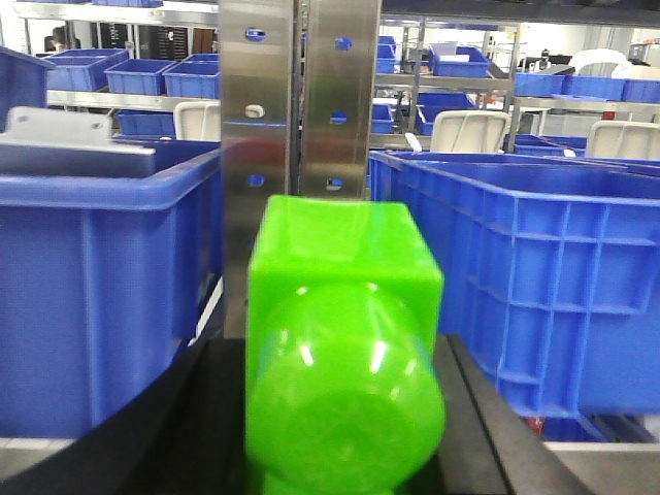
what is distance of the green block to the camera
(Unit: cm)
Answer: 8.7
